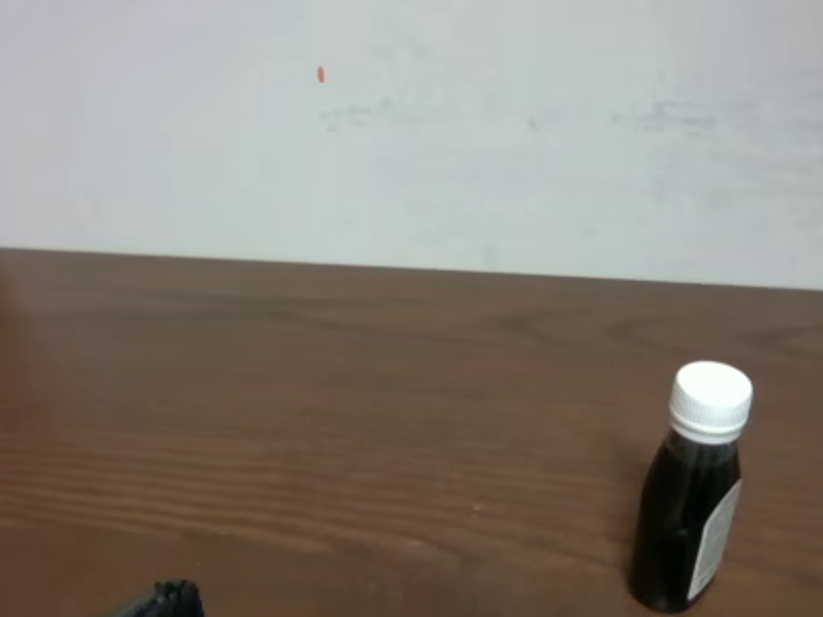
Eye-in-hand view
(1) Which side of the image, right or left, is nearer to the white cap located at (712, 388)?
Solution: right
(2) The bottle located at (694, 481) should sit in the middle of the final image. Adding canvas is not allowed, only trimming: which side, right or left?
Solution: left
(3) Is a rightward sweep from the image centre the one that risks meeting the white cap located at (712, 388)?
Solution: yes
(4) Sliding the camera sideways to get the bottle located at (694, 481) out of the shot quickest, which way should it move, right or left?
Solution: left
(5) If a banner gradually covered the image from the top down, which of the white cap located at (712, 388) or the bottle located at (694, 481) would be hidden first?
Solution: the white cap
